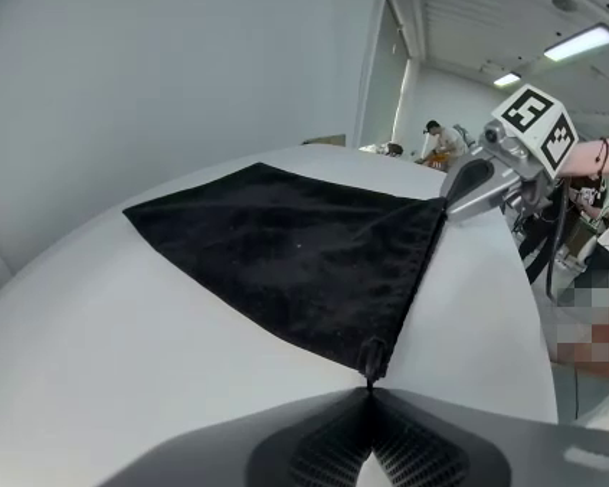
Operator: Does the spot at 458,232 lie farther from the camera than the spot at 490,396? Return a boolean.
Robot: true
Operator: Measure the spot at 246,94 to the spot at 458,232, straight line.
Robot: 30 inches
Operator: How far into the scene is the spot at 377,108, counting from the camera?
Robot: 121 inches
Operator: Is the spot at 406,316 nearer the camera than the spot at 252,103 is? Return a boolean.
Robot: true
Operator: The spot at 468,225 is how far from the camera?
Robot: 11 inches
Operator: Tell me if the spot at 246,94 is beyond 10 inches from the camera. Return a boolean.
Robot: true
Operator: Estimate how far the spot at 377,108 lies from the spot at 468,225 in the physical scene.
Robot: 142 inches
